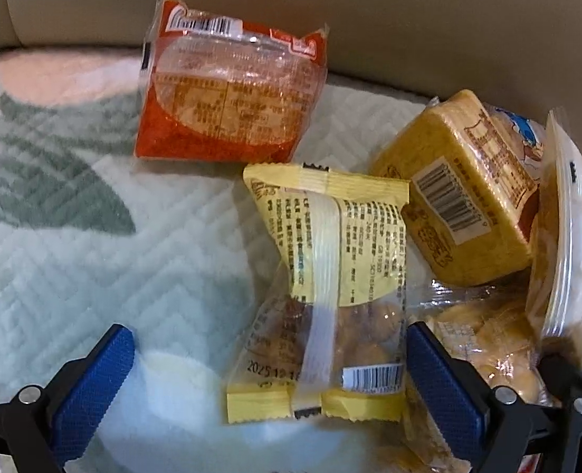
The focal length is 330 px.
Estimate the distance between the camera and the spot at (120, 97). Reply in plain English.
Estimated at 122 millimeters.

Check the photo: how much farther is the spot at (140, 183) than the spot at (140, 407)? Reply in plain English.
Looks like 24 millimeters.

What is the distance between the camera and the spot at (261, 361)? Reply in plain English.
About 100 millimeters from the camera.

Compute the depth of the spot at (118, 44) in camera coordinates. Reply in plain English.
Its depth is about 125 millimeters.

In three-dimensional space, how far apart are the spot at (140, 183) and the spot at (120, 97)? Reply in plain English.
Roughly 46 millimeters in a straight line.

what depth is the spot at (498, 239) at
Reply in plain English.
104 millimeters.

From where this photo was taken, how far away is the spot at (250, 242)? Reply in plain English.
Maybe 123 millimeters.

